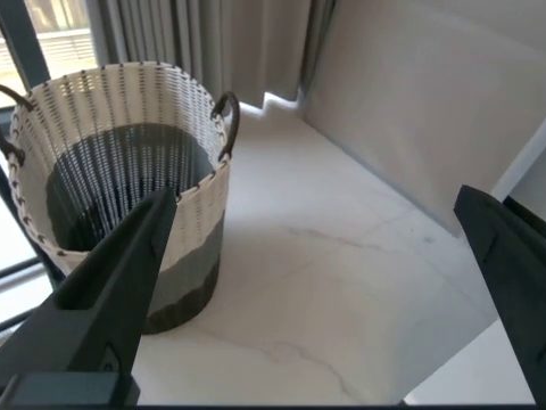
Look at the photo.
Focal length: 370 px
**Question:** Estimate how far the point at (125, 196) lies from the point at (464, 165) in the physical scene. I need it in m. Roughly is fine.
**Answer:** 1.11 m

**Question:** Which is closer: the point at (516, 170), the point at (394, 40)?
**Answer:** the point at (516, 170)

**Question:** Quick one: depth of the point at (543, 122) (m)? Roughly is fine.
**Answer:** 1.05 m

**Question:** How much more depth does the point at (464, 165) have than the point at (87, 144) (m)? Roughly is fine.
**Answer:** 0.31 m

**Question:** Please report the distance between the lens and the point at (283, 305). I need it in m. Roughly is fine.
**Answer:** 1.07 m

